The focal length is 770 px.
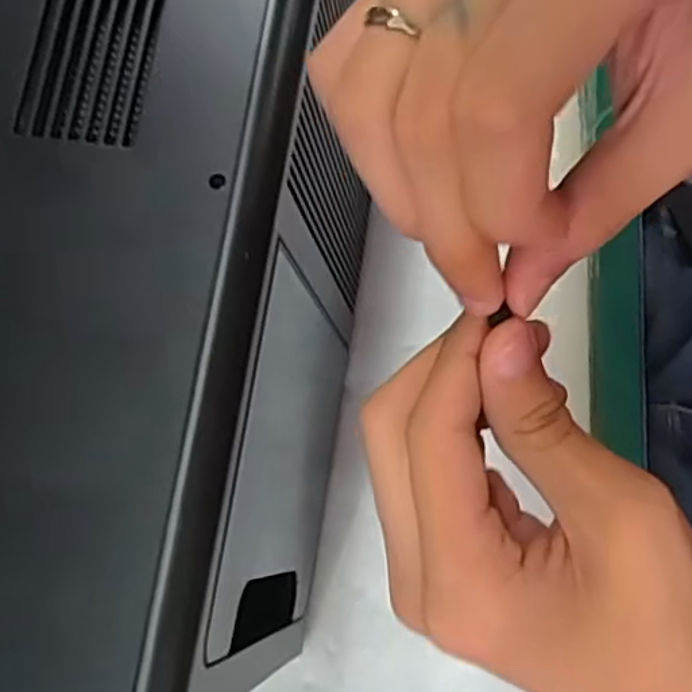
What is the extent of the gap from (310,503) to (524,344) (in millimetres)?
263

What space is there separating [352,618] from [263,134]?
0.841 feet

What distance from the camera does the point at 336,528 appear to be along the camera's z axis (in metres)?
0.417

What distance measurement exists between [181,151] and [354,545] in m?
0.232

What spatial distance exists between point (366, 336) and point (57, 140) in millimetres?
198

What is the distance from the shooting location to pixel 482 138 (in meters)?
0.135

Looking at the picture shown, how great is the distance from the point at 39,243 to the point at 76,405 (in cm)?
5.8

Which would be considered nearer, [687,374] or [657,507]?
[657,507]

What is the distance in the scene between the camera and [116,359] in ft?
0.824

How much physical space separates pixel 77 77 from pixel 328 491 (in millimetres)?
239

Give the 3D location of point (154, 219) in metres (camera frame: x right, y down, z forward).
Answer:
(-0.059, -0.040, 0.260)

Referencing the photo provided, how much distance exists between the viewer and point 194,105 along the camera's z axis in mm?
266

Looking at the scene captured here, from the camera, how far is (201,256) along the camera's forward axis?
0.255 meters

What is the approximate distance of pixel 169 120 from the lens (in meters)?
0.266

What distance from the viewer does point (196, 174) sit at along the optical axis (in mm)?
261

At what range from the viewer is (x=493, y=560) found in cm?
17.0

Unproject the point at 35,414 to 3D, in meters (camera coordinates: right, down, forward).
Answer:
(-0.091, 0.022, 0.246)

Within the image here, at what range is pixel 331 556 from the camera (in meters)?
0.415

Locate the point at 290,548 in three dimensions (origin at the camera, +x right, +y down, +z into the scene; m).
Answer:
(-0.027, 0.110, 0.416)
